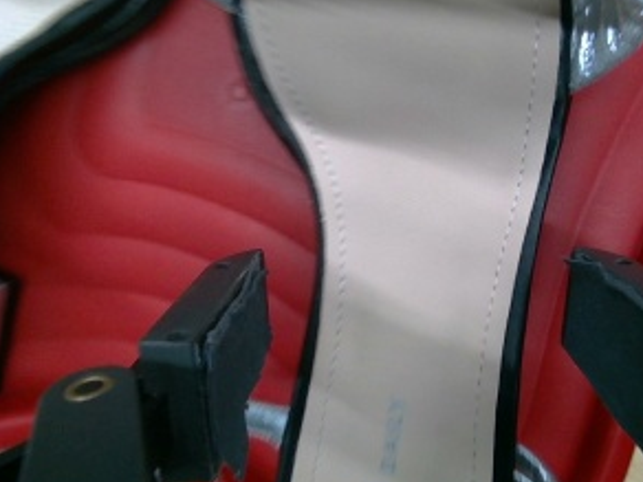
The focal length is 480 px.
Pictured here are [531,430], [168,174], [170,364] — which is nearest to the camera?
[170,364]

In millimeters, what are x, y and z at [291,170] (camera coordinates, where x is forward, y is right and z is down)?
(158, -9, -23)

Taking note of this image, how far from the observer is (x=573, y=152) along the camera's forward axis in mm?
129

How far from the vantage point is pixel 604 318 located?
0.082m

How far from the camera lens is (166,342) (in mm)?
68

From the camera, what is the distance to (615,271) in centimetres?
8.2

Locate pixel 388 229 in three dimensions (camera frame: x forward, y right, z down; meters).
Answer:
(0.134, 0.019, -0.003)

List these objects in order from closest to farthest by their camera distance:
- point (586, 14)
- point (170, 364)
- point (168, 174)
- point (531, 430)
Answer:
1. point (170, 364)
2. point (586, 14)
3. point (531, 430)
4. point (168, 174)

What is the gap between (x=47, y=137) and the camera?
0.563ft

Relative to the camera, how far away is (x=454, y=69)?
0.128m

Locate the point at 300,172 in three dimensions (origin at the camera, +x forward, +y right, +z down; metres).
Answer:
(0.155, -0.006, -0.022)

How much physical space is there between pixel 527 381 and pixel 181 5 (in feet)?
0.529

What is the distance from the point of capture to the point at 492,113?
12.7cm

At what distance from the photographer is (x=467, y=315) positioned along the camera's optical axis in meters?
0.128

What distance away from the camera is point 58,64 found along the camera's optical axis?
0.536ft

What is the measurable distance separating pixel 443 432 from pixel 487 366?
22mm

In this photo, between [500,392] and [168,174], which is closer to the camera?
[500,392]

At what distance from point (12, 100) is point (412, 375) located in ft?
0.514

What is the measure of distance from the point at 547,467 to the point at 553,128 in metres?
0.104

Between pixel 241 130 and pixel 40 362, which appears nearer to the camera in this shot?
pixel 241 130

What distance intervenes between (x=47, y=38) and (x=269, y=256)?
0.313 ft

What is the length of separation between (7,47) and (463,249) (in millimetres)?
153

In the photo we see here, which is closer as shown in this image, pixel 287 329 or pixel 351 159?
pixel 351 159
